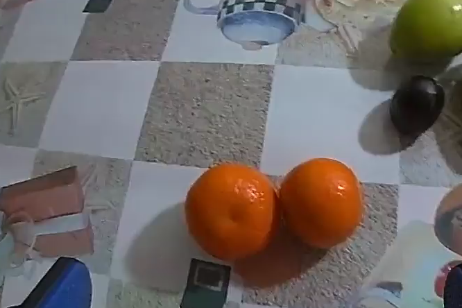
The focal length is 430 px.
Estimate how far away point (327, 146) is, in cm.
20.6
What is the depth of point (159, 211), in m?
0.204
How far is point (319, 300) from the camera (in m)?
0.176
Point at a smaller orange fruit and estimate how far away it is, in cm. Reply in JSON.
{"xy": [320, 193], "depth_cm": 16.4}
